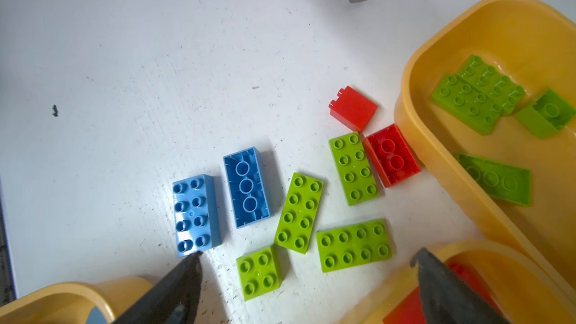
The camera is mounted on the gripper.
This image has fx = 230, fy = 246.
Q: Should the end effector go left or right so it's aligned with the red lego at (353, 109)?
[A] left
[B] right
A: [B] right
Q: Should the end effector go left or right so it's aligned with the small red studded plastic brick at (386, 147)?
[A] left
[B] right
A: [B] right
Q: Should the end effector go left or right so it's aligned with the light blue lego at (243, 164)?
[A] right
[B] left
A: [B] left
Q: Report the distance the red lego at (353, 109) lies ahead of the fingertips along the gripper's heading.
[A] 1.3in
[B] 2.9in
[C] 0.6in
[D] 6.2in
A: [D] 6.2in
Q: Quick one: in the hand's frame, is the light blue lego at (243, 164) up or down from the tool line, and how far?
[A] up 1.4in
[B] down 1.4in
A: [B] down 1.4in
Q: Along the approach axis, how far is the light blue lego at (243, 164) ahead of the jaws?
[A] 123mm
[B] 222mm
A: [A] 123mm
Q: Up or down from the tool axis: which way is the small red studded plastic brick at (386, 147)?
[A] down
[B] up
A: [A] down
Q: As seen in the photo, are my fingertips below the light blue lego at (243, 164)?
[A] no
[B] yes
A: [B] yes
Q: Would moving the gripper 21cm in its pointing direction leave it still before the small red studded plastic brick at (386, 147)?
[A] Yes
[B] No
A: [B] No
